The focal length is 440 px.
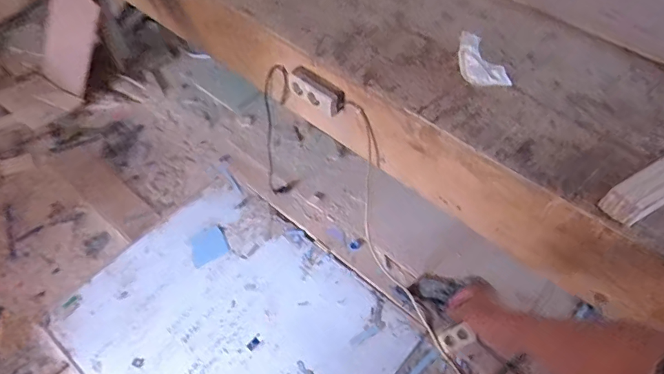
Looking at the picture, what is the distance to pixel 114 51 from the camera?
1944 millimetres

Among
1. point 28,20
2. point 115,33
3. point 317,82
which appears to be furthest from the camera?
point 28,20

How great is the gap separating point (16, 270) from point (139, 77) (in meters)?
0.94

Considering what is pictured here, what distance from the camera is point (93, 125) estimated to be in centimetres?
183.9

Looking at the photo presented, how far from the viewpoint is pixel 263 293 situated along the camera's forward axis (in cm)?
147.8

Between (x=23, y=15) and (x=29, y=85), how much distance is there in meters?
0.49

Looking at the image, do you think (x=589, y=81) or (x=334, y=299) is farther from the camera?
(x=334, y=299)

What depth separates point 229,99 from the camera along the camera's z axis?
6.247ft

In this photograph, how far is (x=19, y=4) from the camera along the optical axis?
2119 mm

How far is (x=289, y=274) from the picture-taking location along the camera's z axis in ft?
4.96

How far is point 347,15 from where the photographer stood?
1.09m

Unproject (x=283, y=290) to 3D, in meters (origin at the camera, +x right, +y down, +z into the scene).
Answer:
(-0.161, 0.345, 1.480)

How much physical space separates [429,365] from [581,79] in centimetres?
90.5

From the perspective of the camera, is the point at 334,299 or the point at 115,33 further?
the point at 115,33

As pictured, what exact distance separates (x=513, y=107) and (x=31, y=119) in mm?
1873

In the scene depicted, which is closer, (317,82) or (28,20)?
(317,82)

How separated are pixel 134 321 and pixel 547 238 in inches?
48.38

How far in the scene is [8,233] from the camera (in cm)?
156.9

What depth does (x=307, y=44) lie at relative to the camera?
39.62 inches

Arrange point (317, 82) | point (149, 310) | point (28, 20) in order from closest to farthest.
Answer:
point (317, 82), point (149, 310), point (28, 20)

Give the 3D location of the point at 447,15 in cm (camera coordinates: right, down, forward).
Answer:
(28.7, -42.7, 110.1)

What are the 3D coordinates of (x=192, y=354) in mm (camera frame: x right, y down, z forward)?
(-431, 514, 1362)

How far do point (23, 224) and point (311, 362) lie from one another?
1.16 m
